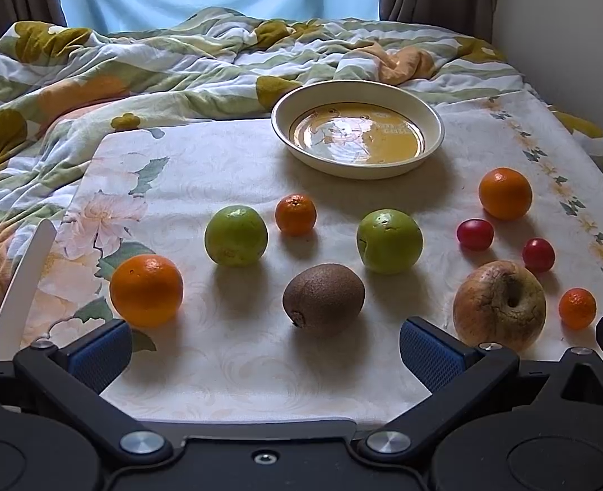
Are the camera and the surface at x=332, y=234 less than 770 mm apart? Yes
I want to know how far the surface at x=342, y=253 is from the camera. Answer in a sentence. The camera's distance to the surface at x=342, y=253 comes out to 363 mm.
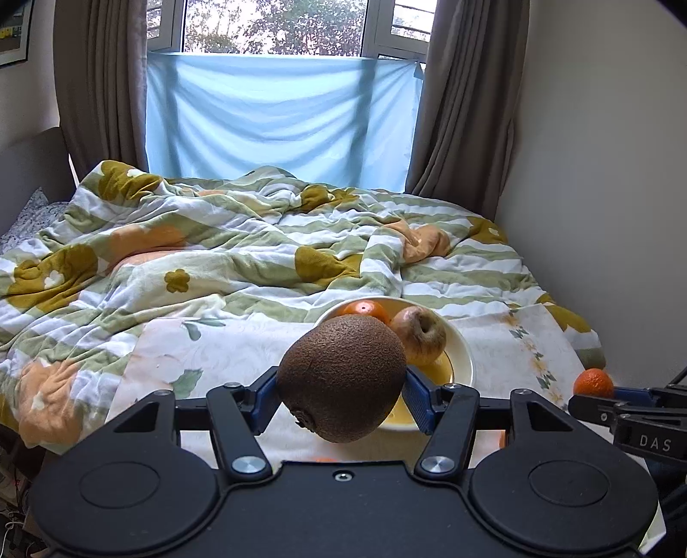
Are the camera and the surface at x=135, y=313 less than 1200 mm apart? Yes
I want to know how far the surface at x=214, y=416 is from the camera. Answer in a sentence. The camera's distance to the surface at x=214, y=416 comes out to 82 mm.
